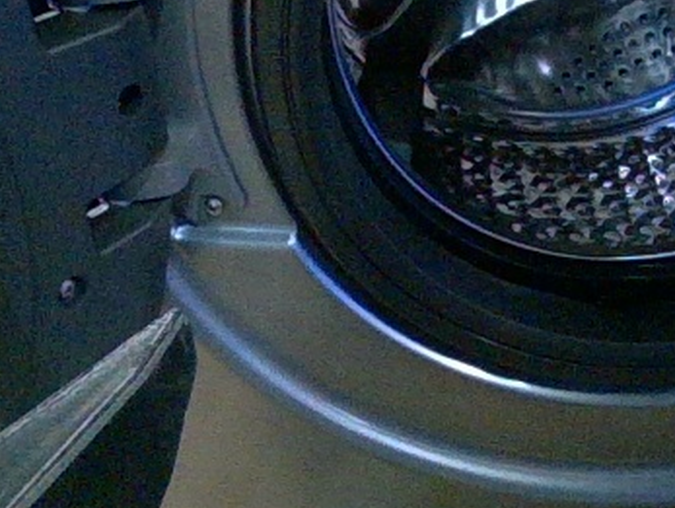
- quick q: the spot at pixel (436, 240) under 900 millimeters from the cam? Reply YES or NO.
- YES.
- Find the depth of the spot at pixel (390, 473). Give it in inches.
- Around 18.3 inches.
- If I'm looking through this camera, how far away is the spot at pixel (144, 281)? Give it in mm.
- The camera is 327 millimeters from the spot at pixel (144, 281).
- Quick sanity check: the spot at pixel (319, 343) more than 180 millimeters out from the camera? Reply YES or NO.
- YES.
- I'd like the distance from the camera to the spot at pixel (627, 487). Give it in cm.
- Roughly 44.0 centimeters from the viewpoint.
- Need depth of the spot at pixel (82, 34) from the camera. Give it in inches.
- About 10.2 inches.
